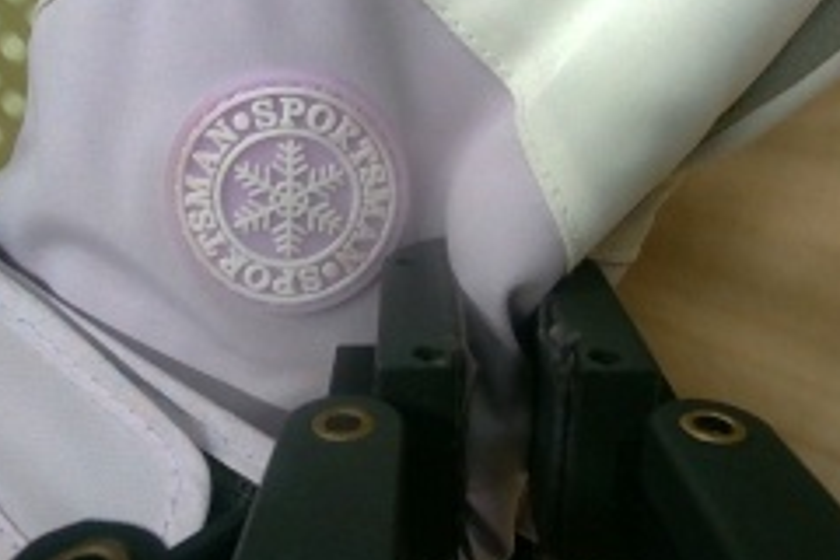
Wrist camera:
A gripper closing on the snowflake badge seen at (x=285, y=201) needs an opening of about 1 inch.
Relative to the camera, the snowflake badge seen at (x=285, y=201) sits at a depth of 4 inches.
